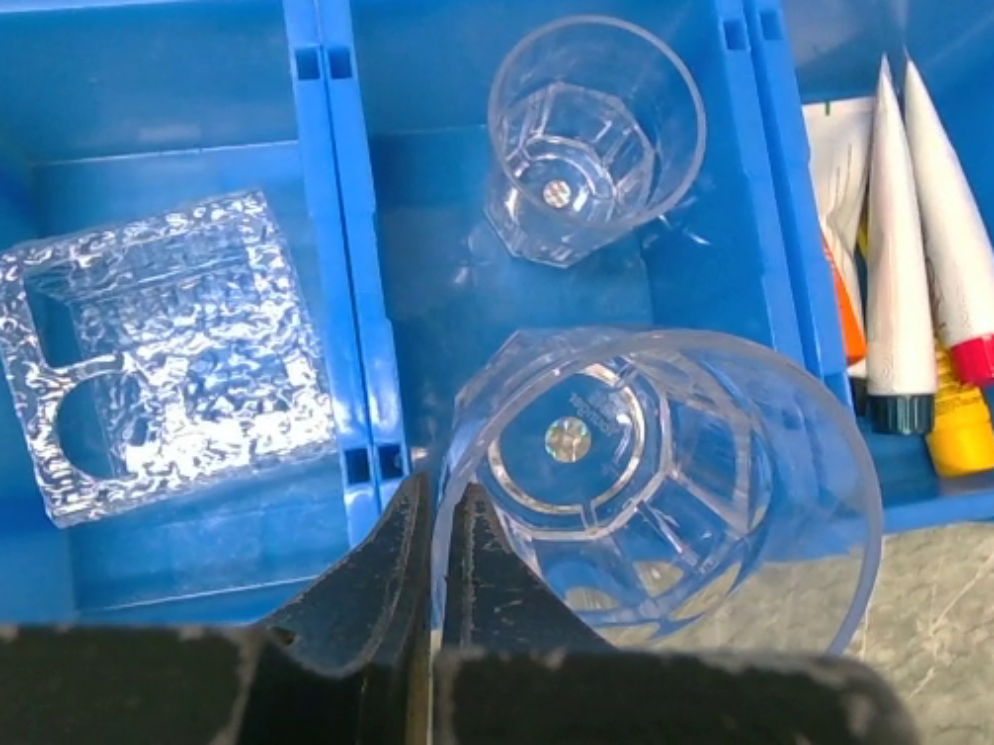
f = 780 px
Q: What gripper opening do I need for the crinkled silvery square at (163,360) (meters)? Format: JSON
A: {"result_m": 0.103}
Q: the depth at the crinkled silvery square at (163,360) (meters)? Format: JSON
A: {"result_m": 0.270}
